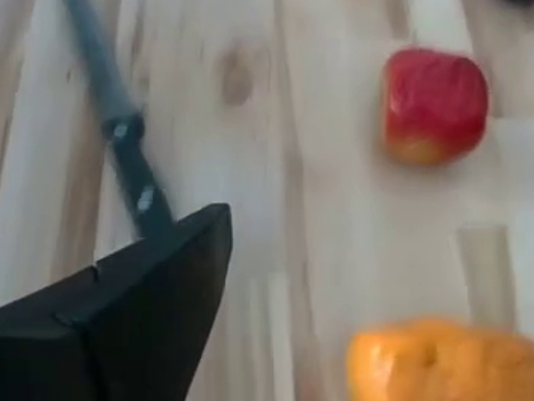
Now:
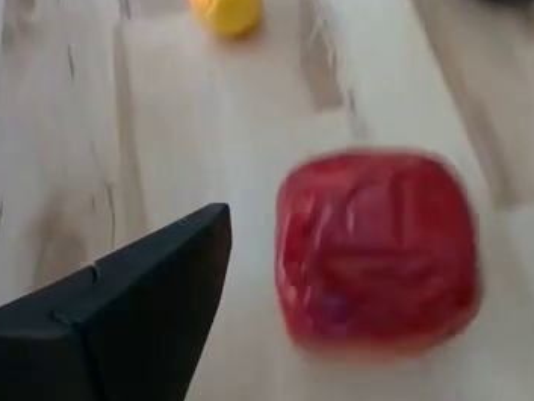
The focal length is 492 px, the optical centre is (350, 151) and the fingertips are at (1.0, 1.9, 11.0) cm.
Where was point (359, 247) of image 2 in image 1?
[433, 90]
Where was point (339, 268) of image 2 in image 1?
[421, 98]
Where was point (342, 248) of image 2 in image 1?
[423, 90]
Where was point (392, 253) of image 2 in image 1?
[449, 94]
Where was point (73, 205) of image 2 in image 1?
[246, 51]
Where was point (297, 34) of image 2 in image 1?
out of view
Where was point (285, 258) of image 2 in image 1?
[392, 91]
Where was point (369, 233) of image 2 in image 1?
[438, 85]
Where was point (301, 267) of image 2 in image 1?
[401, 96]
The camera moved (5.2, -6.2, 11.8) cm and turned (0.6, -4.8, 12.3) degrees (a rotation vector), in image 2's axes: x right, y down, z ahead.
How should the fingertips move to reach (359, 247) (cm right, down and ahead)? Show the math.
Match in image 1: (433, 90)
Lens distortion: small
With the camera's turn undone = (433, 90) rotated by (-0.6, 4.8, -12.3) degrees = (461, 73)
Disparity in y = 73 − 247 = -174 px
Pixels from centre = 73 − 151 = -78 px
Depth = (focal length × move down − pixels from centre × move ahead) / disparity = (492 × (-6.2) − (-78) × 11.8) / (-174) = (-3050.4 − (-920.4)) / (-174) = -2130 / (-174) = 12.2 cm
Right of the camera = (x − centre x) × depth / focal length = (359 − 350) × 12.2 / 492 = 0.2 cm
Down from the camera = (y − centre y) × depth / focal length = (247 − 151) × 12.2 / 492 = 2.4 cm
Offset = (right, down, depth) − fingertips = (0.2, 2.4, 12.2) − (1.0, 1.9, 11.0) = (-0.8, 0.5, 1.2) cm
Would closing now pinch that exact spot? maybe
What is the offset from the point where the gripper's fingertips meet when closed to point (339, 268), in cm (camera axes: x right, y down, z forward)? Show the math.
Match in image 1: (421, 98)
Lens distortion: small
With the camera's turn undone = (421, 98) rotated by (-0.6, 4.8, -12.3) degrees = (451, 84)
Disparity in y = 84 − 268 = -184 px
Pixels from centre = 84 − 151 = -67 px
Depth = (focal length × move down − pixels from centre × move ahead) / disparity = (492 × (-6.2) − (-67) × 11.8) / (-184) = (-3050.4 − (-790.6)) / (-184) = -2259.8 / (-184) = 12.3 cm
Right of the camera = (x − centre x) × depth / focal length = (339 − 350) × 12.3 / 492 = -0.3 cm
Down from the camera = (y − centre y) × depth / focal length = (268 − 151) × 12.3 / 492 = 2.9 cm
Offset = (right, down, depth) − fingertips = (-0.3, 2.9, 12.3) − (1.0, 1.9, 11.0) = (-1.3, 1.0, 1.3) cm
Would closing now pinch that exact spot? maybe
